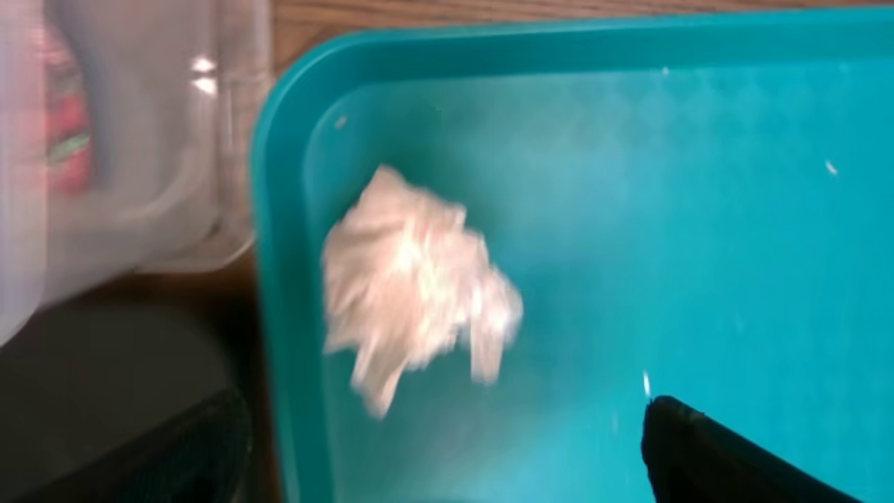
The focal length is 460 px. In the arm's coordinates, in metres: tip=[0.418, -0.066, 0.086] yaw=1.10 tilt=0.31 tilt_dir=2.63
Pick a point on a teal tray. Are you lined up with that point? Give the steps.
Teal tray: pixel (660, 151)
Spot straight below the gripper: (442, 326)
Error right in the picture ≈ 0.084 m
Error up in the picture ≈ 0.062 m
Picture right, in the arm's axes = (cos(yaw), sin(yaw)) = (cos(1.10), sin(1.10)) = (0.454, 0.891)
Picture up, in the arm's axes = (-sin(yaw), cos(yaw)) = (-0.891, 0.454)
Move = error right × picture right + error up × picture up = 0.084 × (0.454, 0.891) + 0.062 × (-0.891, 0.454) = (-0.017, 0.103) m
Target = tip + move = (0.418, -0.066) + (-0.017, 0.103) = (0.401, 0.037) m
Distance to move = √((-0.017)² + 0.103²) = 0.104 m
Lined up (within 0.02 m)? 0.104 ≥ 0.02, so no
